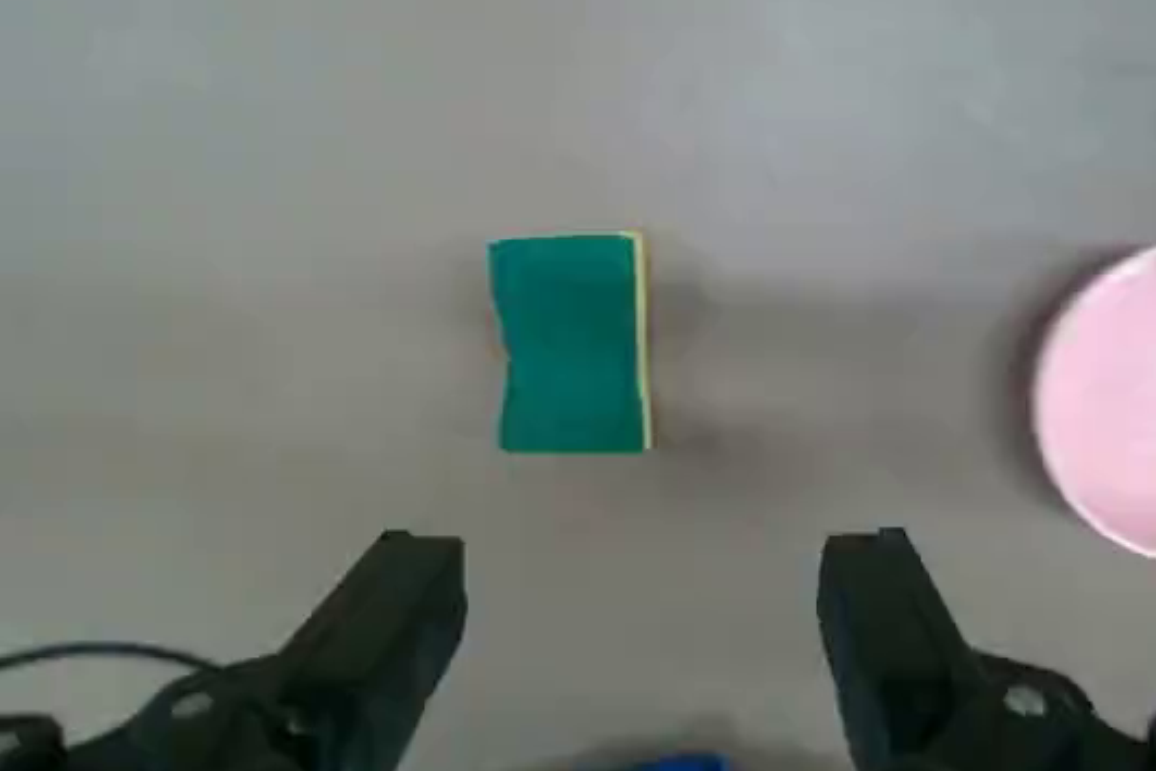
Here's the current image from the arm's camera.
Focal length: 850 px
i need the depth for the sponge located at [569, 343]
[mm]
Approximately 389 millimetres.

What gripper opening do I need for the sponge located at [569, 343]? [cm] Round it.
It measures about 7 centimetres.

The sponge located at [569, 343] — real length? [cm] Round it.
It measures roughly 10 centimetres.

